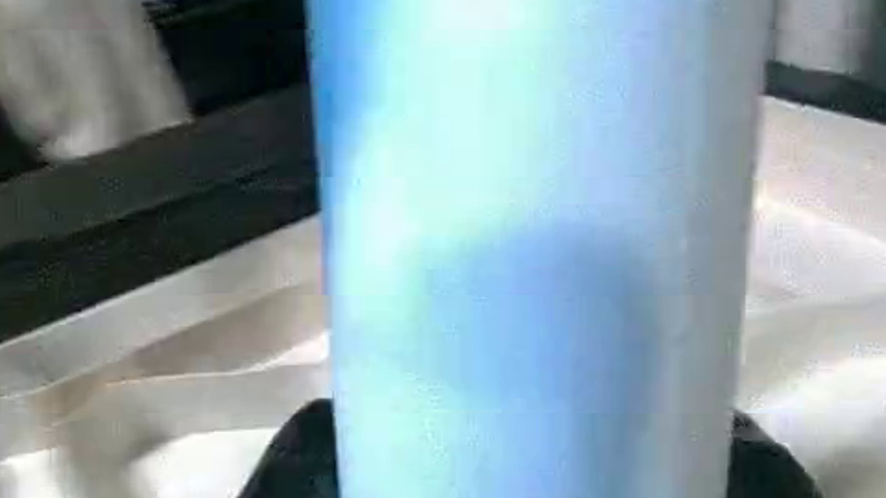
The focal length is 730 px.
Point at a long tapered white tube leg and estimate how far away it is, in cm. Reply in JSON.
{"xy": [538, 82], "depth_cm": 5.4}
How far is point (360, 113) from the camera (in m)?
0.060
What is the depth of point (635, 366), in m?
0.062
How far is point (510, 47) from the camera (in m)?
0.053
